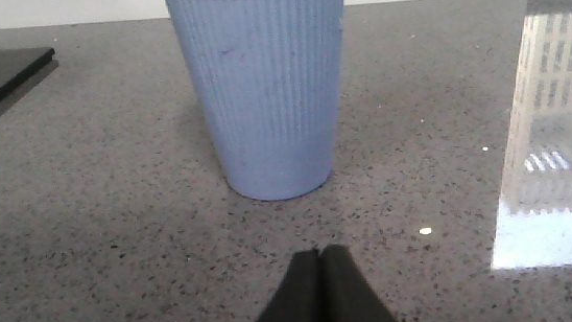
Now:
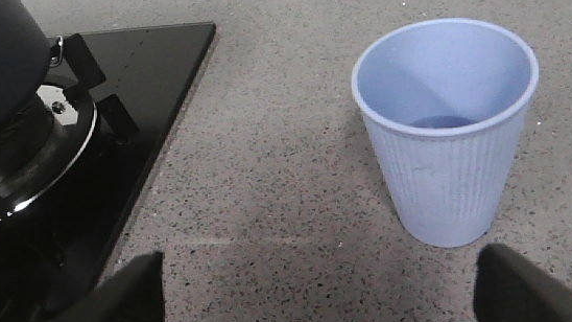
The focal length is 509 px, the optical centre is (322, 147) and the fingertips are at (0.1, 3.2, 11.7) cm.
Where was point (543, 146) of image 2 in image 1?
[383, 121]
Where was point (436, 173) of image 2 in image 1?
[246, 55]
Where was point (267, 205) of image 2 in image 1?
[67, 181]
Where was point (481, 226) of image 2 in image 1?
[312, 165]
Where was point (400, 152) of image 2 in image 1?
[203, 28]
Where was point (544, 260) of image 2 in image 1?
[381, 202]
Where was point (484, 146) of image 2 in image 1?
[294, 14]
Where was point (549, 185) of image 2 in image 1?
[388, 147]
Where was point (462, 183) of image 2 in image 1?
[278, 76]
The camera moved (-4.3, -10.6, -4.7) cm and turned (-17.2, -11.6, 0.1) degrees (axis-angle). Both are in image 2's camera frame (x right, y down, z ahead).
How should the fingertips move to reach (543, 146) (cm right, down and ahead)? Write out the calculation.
Same point in image 1: (383, 121)
Lens distortion: small
Corrected for the turn = (383, 121) rotated by (17.2, 11.6, -0.1) degrees = (500, -46)
Disparity in y = -46 - 146 = -192 px
Pixels from centre = -46 - 147 = -193 px
Depth = (focal length × move down - pixels from centre × move ahead) / disparity = (509 × (-10.6) - (-193) × (-4.7)) / (-192) = (-5395.4 - 907.1) / (-192) = -6302.5 / (-192) = 32.8 cm
Right of the camera ≈ 14.1 cm
Down from the camera ≈ 0.0 cm
Offset = (right, down, depth) - fingertips = (14.1, 0.0, 32.8) - (0.1, 3.2, 11.7) = (14.0, -3.2, 21.1) cm
Would closing now pinch that exact spot? no
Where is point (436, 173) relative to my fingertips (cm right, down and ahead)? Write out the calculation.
Same point in image 1: (246, 55)
Lens distortion: small
Corrected for the turn = (246, 55) rotated by (17.2, 11.6, -0.1) degrees = (348, -116)
Disparity in y = -116 - 173 = -289 px
Pixels from centre = -116 - 147 = -263 px
Depth = (focal length × move down - pixels from centre × move ahead) / disparity = (509 × (-10.6) - (-263) × (-4.7)) / (-289) = (-5395.4 - 1236.1) / (-289) = -6631.5 / (-289) = 22.9 cm
Right of the camera = (x - centre x) × depth / focal length = (436 - 322) × 22.9 / 509 = 5.1 cm
Down from the camera = (y - centre y) × depth / focal length = (173 - 147) × 22.9 / 509 = 1.2 cm
Offset = (right, down, depth) - fingertips = (5.1, 1.2, 22.9) - (0.1, 3.2, 11.7) = (5.0, -2.0, 11.2) cm
Would closing now pinch that exact spot? no
